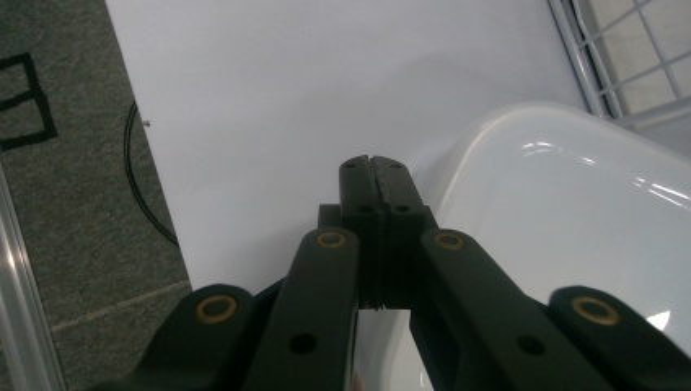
**Question:** does the spot at (279, 181) exceed 300 millimeters in distance from the camera
Answer yes or no.
**Answer:** no

**Question:** Say the depth of the spot at (287, 152). Measure in millimeters. Reply in plain English.
**Answer:** From where the picture was taken, the spot at (287, 152) is about 154 millimeters away.

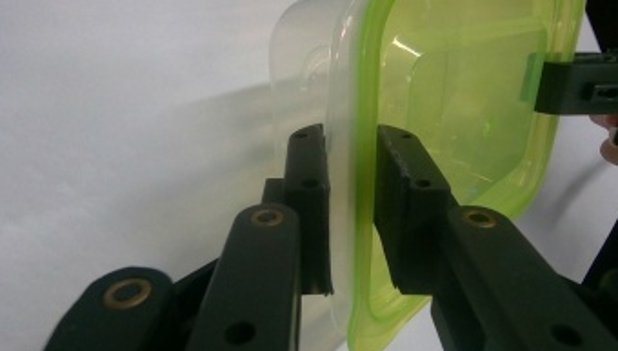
**Question:** does the spot at (440, 62) exceed 300 millimeters in distance from the camera
Answer yes or no.
**Answer:** no

**Question:** Say the depth of the spot at (257, 66). Measure in millimeters. Reply in plain English.
**Answer:** From where the picture was taken, the spot at (257, 66) is about 160 millimeters away.

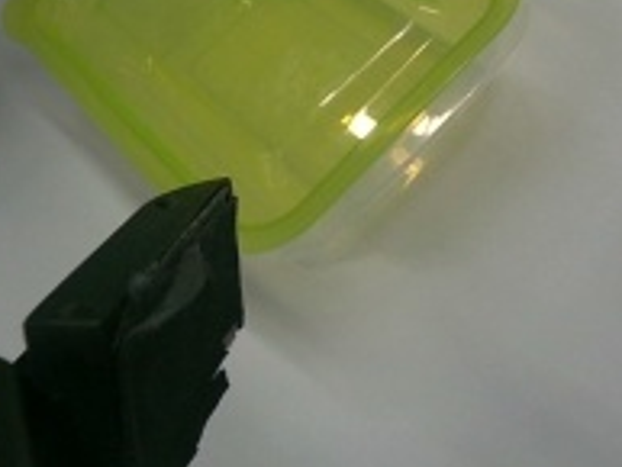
**Question:** does the spot at (320, 272) exceed 400 millimeters in distance from the camera
Answer yes or no.
**Answer:** no

**Question:** Say the depth of the spot at (369, 37). Measure in millimeters. Reply in plain English.
**Answer:** From where the picture was taken, the spot at (369, 37) is about 243 millimeters away.

